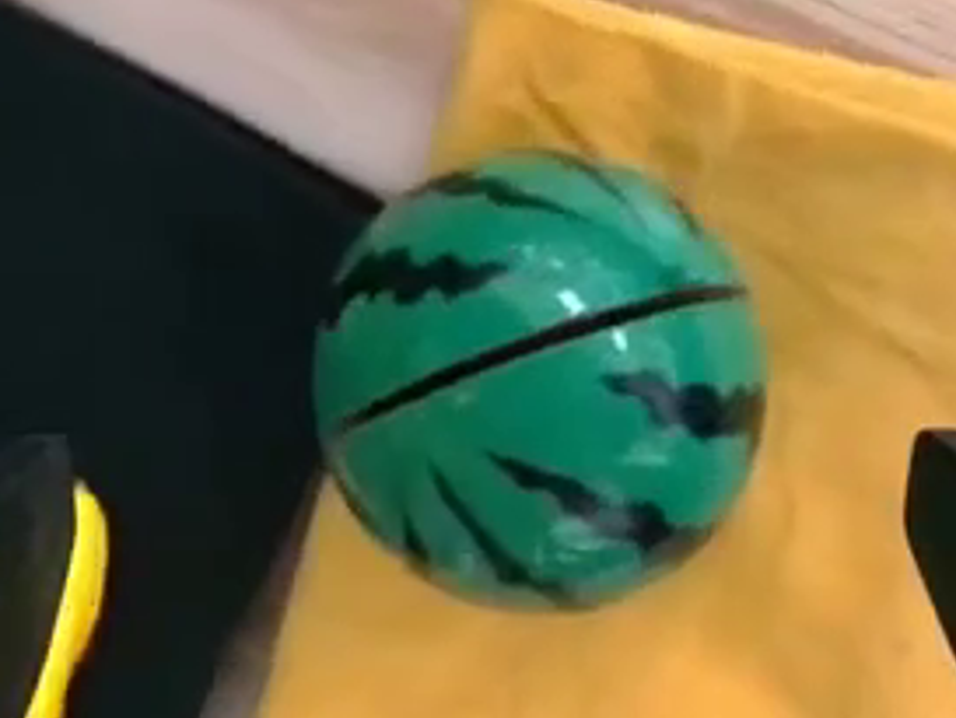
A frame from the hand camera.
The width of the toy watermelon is 57 mm.
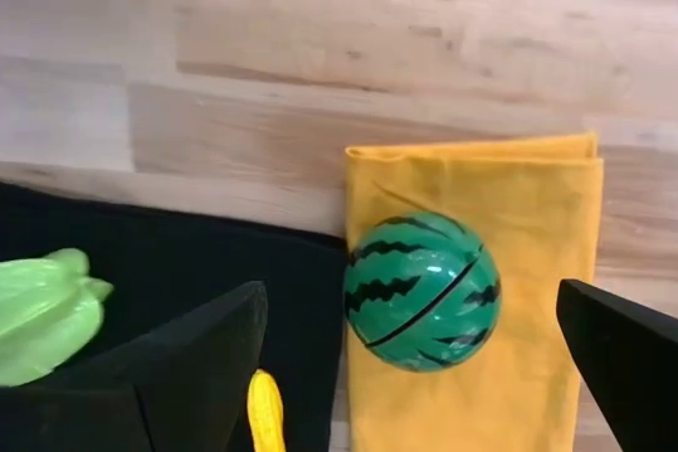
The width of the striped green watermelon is 56 mm.
